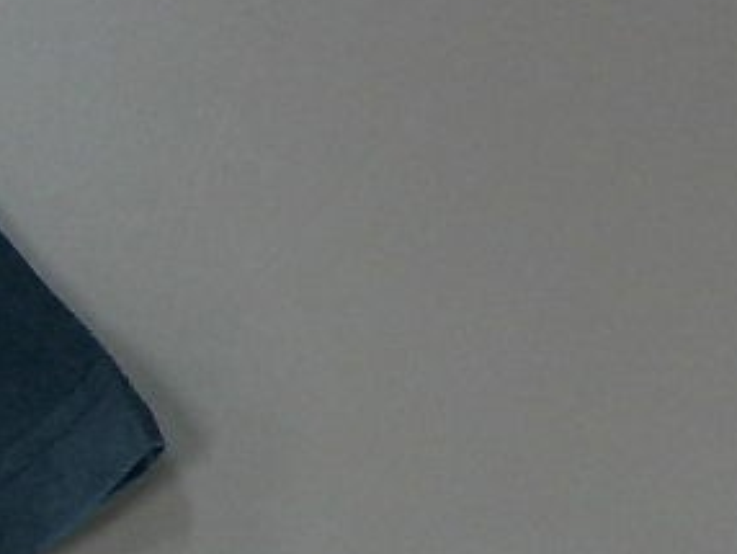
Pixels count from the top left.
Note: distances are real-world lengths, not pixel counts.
[INFO] pixel 63,11 / pixel 68,490 distance: 12.9 cm
[INFO] lens-to-pixel 63,11 distance: 32.4 cm
[INFO] pixel 186,55 depth value: 32.3 cm
[INFO] pixel 34,496 depth from viewpoint: 26.8 cm
[INFO] viewer distance to pixel 367,197: 31.2 cm
[INFO] pixel 68,490 vs pixel 648,277 farther: pixel 648,277
[INFO] depth reading for pixel 225,251: 30.3 cm
